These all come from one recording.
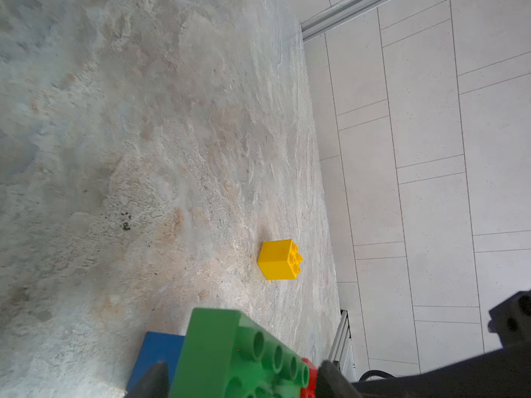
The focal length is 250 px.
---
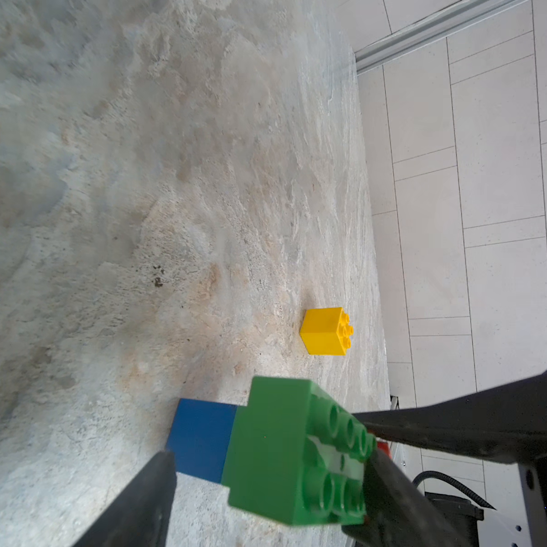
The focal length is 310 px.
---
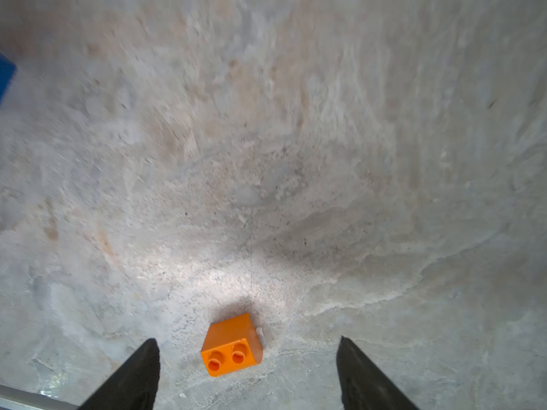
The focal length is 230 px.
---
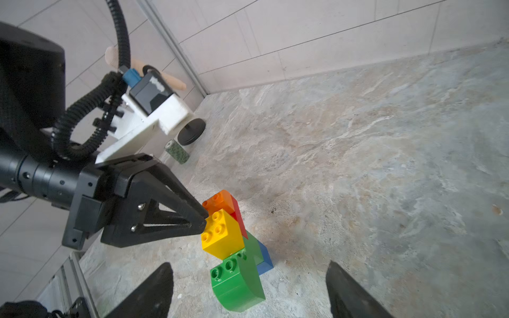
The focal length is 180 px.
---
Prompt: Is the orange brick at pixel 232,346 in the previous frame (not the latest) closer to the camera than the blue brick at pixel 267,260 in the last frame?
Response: yes

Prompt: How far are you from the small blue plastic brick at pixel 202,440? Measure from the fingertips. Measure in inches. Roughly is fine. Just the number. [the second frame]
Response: 2

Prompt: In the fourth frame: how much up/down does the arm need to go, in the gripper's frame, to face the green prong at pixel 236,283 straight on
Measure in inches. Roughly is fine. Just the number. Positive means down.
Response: +3

